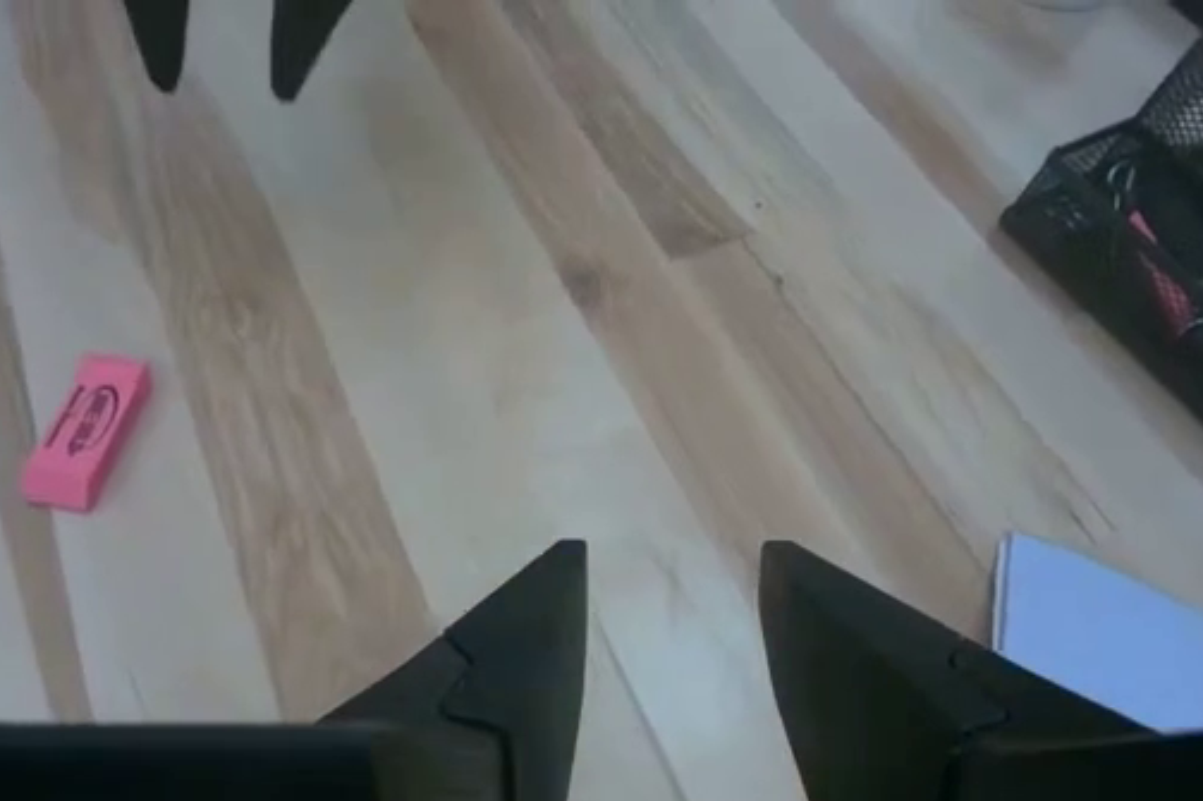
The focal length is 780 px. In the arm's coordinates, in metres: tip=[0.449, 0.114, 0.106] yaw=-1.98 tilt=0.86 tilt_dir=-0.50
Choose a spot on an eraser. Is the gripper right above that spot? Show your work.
Eraser: pixel (87, 433)
Going straight down, the gripper lands at: (593, 708)
Offset right in the picture ≈ -0.155 m
Offset up in the picture ≈ 0.076 m
Picture right, in the arm's axes = (cos(yaw), sin(yaw)) = (cos(-1.98), sin(-1.98)) = (-0.398, -0.917)
Picture up, in the arm's axes = (-sin(yaw), cos(yaw)) = (0.917, -0.398)
Move = offset right × picture right + offset up × picture up = -0.155 × (-0.398, -0.917) + 0.076 × (0.917, -0.398) = (0.131, 0.112) m
Target = tip + move = (0.449, 0.114) + (0.131, 0.112) = (0.580, 0.226) m
Distance to move = √(0.131² + 0.112²) = 0.172 m
Lined up (within 0.02 m)? 0.172 ≥ 0.02, so no
